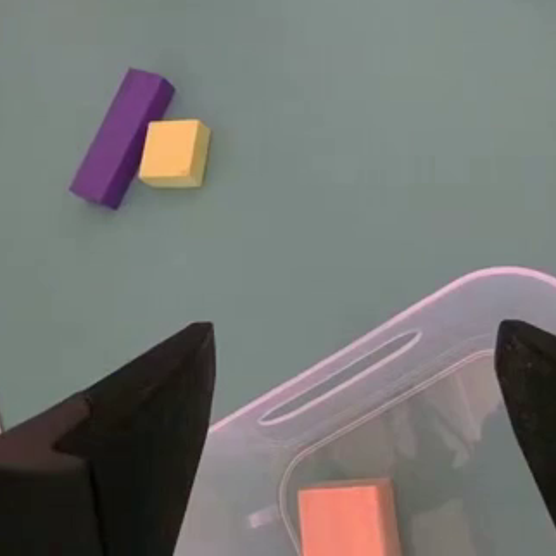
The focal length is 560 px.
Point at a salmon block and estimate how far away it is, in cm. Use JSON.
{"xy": [347, 518], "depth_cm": 19.1}
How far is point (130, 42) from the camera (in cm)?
33.7
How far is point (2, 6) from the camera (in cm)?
38.9
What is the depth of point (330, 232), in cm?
26.0
